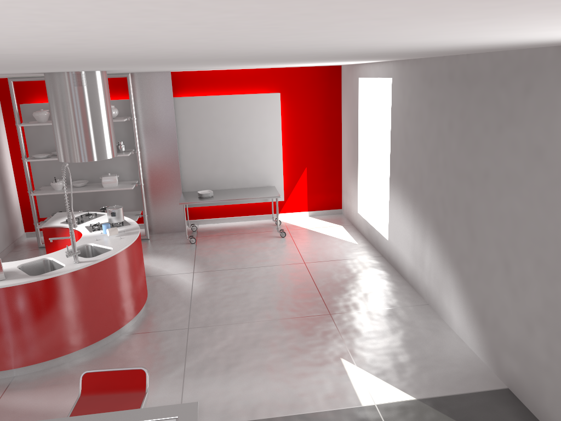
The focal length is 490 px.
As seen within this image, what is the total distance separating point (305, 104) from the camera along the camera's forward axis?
826 centimetres

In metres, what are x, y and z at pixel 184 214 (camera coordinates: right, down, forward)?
(-1.47, 0.06, 7.44)

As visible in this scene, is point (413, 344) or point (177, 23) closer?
point (177, 23)

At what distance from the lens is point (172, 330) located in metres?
5.00

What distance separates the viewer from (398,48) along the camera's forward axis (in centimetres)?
257

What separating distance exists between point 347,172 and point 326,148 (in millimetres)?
577

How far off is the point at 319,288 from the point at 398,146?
77.1 inches

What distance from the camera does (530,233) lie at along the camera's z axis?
3477mm

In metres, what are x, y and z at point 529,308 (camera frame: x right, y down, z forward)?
(1.82, 0.71, 3.55)

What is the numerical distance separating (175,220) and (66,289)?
382 cm

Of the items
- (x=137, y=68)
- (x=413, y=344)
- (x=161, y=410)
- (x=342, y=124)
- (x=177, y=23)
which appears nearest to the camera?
(x=177, y=23)

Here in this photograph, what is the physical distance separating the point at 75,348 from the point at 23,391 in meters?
0.54

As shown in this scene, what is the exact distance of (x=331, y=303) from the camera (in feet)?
17.8

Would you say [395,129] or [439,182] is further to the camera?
[395,129]

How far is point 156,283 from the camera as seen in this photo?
6173 mm

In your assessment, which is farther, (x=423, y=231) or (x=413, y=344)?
(x=423, y=231)

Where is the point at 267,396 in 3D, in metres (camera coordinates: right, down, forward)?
(-0.11, 1.50, 3.92)

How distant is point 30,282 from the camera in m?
4.15

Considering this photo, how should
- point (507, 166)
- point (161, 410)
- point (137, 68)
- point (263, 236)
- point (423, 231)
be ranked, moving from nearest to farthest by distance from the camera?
1. point (161, 410)
2. point (507, 166)
3. point (137, 68)
4. point (423, 231)
5. point (263, 236)

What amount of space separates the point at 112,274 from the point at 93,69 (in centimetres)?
197

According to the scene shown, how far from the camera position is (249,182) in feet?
26.9

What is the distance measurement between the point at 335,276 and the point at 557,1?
5424 mm

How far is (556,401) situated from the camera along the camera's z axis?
10.9 feet
